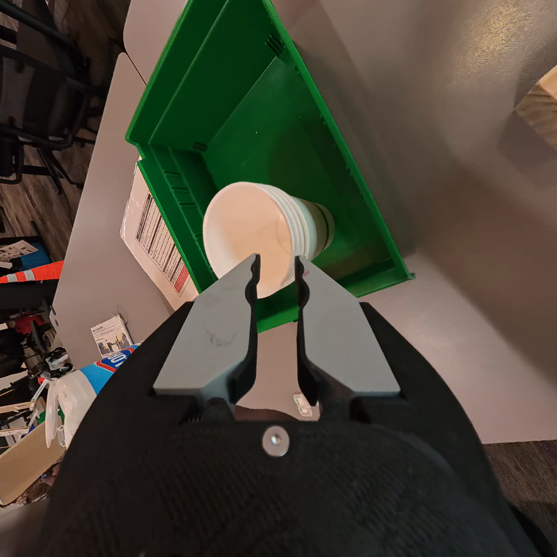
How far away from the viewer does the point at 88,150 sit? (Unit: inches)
Around 77.7 inches
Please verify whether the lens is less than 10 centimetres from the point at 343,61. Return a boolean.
False
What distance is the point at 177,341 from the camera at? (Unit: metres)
Around 0.077 metres
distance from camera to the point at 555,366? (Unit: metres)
Around 0.204 metres
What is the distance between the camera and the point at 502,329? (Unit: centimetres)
Around 21.7 centimetres
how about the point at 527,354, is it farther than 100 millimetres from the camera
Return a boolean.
True
